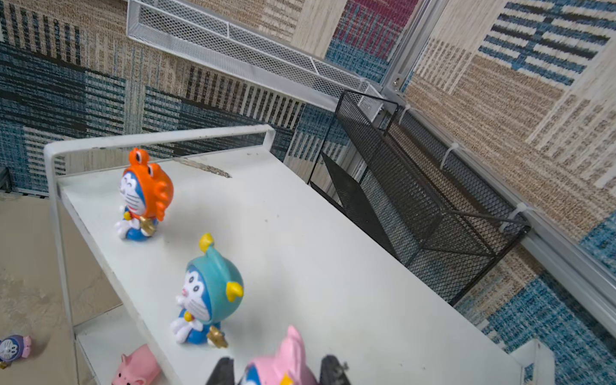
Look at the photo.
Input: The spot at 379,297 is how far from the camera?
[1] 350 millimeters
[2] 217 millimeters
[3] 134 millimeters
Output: 2
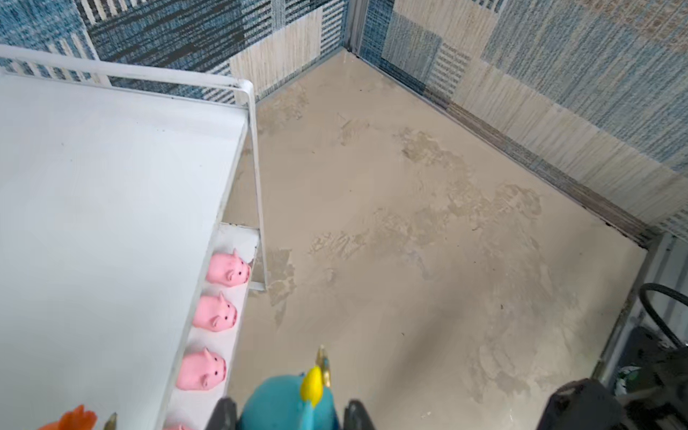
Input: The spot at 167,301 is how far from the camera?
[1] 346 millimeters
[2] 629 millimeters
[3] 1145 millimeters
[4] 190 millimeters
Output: 4
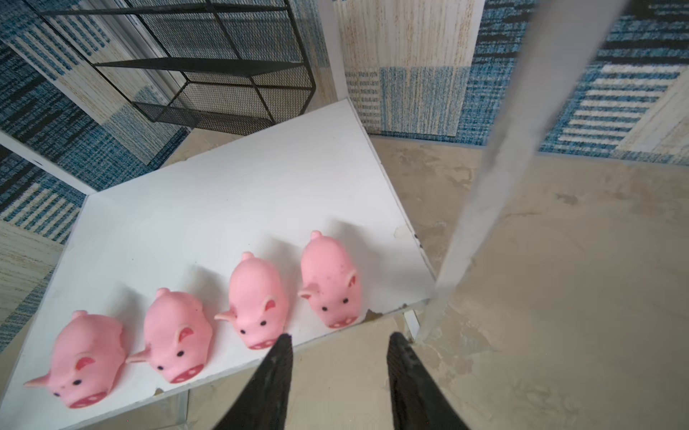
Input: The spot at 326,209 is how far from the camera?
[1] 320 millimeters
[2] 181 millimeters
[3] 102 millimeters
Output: 2
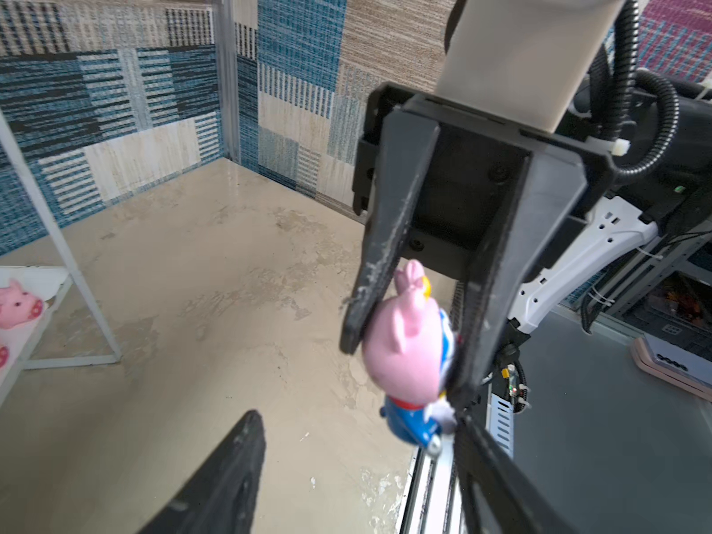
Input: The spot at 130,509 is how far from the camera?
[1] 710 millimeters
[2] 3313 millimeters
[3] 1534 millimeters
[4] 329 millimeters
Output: 4
